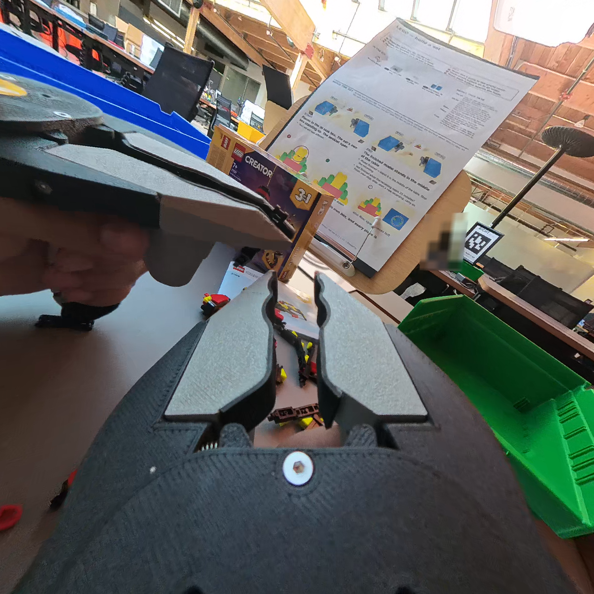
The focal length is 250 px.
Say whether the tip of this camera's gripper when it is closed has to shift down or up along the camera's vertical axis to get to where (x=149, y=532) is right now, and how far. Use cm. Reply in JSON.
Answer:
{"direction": "down", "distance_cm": 5.3}

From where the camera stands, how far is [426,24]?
4.740 m

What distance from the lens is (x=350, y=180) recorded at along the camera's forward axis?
15.81 inches

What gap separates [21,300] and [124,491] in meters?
0.203

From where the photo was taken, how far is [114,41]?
3586mm

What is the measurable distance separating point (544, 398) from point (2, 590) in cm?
60.3

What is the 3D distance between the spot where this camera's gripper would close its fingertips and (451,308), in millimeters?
400

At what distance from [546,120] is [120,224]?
251.05 inches

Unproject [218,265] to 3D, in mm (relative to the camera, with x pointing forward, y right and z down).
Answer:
(333, -105, -42)

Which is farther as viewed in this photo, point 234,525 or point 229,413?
point 229,413

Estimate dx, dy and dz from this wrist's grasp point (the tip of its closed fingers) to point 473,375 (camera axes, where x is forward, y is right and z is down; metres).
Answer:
(0.301, 0.322, 0.157)

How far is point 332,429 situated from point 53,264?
0.624 feet

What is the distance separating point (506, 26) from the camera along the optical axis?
7.399 ft

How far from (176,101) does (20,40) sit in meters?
1.164

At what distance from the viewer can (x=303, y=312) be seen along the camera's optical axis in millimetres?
336

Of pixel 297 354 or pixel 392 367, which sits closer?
pixel 392 367

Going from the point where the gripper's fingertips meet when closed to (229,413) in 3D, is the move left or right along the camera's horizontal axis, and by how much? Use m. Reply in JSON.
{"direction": "left", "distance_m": 0.017}

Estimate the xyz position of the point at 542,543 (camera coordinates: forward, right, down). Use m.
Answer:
(0.044, 0.043, 0.044)

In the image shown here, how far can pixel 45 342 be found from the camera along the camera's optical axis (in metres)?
0.159

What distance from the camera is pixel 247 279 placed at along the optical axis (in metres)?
0.330

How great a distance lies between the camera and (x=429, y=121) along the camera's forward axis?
401mm

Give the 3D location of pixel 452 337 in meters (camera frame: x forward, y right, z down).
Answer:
(0.486, 0.303, 0.080)

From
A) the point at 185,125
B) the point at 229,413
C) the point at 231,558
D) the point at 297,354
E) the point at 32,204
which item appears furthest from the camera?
the point at 185,125

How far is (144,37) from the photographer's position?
157.65 inches

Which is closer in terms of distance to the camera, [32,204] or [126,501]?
[126,501]

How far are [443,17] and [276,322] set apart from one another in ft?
23.444

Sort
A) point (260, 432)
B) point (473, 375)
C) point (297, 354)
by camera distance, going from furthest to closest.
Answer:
point (473, 375), point (297, 354), point (260, 432)
